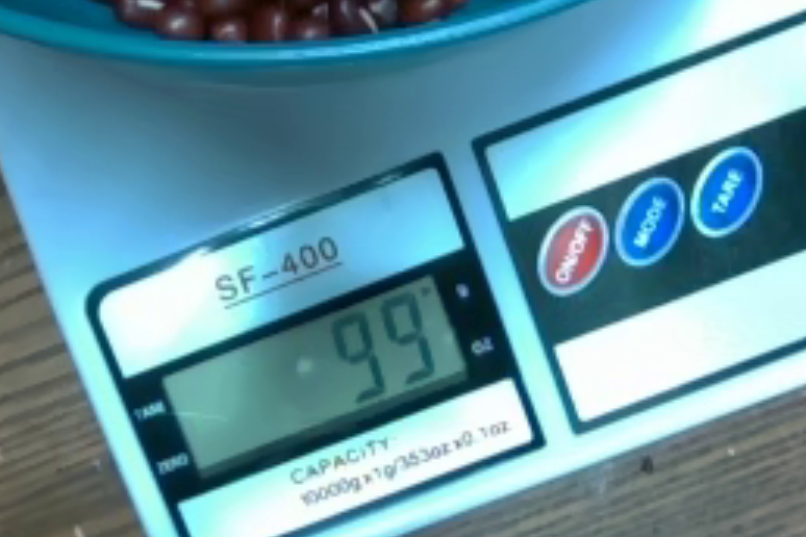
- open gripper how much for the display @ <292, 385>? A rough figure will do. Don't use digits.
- twenty millimetres
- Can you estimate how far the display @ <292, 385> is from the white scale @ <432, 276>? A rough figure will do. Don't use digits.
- thirty-two millimetres
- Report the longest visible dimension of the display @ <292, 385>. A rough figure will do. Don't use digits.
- fifty-one millimetres
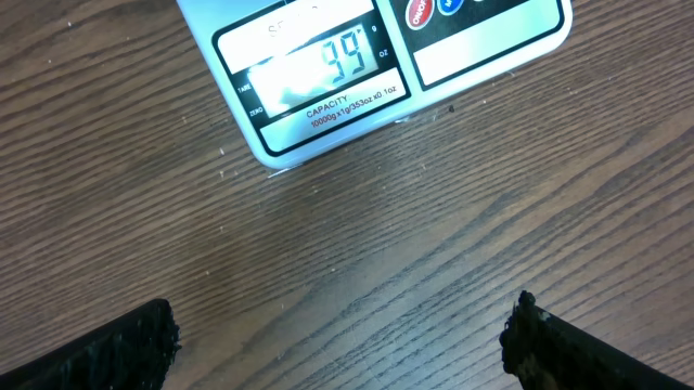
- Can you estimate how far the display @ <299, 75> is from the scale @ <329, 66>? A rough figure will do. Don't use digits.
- thirteen millimetres
